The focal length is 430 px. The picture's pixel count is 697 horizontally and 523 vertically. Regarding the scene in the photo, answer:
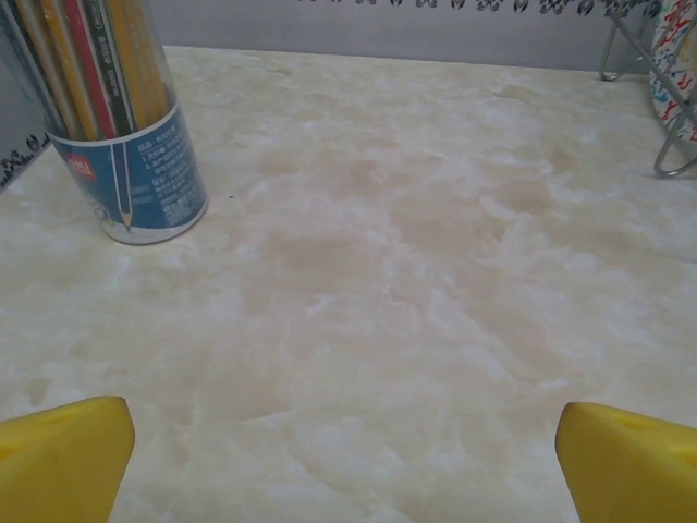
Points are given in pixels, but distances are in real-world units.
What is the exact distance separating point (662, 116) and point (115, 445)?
1.387 feet

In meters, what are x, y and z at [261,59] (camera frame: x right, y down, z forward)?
(-0.079, -0.204, 0.423)

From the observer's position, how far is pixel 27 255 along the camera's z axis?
0.817ft

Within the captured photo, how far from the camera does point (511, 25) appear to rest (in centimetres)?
42.1

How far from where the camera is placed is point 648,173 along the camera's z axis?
29.9cm

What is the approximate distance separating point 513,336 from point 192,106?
1.020ft

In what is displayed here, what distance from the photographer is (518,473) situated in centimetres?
17.0

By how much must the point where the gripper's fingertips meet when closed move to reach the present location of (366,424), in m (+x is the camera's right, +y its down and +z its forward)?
(0.010, 0.034, 0.090)

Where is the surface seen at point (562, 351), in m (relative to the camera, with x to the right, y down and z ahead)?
(0.107, 0.042, 0.207)

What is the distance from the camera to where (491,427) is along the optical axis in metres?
0.182

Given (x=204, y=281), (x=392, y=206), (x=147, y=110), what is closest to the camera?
(x=147, y=110)

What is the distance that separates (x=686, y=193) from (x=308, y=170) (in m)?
0.257

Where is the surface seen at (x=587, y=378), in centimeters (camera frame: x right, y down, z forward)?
(11.4, 5.3, 19.7)

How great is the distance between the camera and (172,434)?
0.181 meters

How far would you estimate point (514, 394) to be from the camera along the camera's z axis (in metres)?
0.192

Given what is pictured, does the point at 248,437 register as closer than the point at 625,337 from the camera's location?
Yes

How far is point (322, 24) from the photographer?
44.4 cm

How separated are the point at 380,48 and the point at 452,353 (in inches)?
14.49

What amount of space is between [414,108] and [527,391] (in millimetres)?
252

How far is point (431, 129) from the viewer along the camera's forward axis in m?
0.337

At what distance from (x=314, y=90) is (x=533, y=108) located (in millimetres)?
189

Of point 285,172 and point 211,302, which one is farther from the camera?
point 285,172

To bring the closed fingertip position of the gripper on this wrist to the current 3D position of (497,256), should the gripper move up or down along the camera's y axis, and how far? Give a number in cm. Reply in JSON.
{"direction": "up", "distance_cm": 3.9}

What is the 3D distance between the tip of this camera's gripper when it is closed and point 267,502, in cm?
9.5

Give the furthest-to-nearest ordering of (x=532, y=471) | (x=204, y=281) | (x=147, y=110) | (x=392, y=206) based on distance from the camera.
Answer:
(x=392, y=206) > (x=204, y=281) > (x=147, y=110) > (x=532, y=471)

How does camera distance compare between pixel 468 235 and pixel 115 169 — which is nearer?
pixel 115 169

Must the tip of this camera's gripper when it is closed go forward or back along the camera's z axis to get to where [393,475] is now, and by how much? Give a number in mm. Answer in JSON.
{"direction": "forward", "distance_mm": 76}
